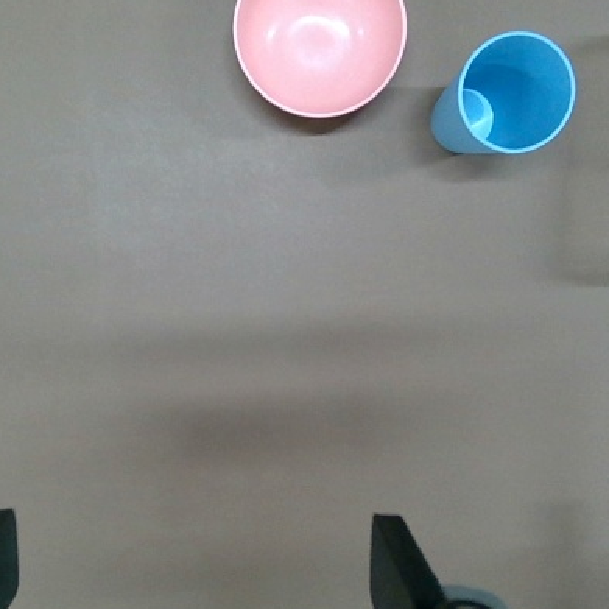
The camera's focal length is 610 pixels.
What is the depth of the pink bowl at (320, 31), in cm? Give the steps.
Real size ≈ 13.5 cm
Opposite edges: (234, 27), (405, 27)
Size in pixels = 405 − 234 = 171 px
Depth = focal length × real size ÷ size in pixels = 610 × 13.5 ÷ 171 = 48.2 cm
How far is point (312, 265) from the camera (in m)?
0.541
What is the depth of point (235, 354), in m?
0.550
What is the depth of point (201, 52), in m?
0.520
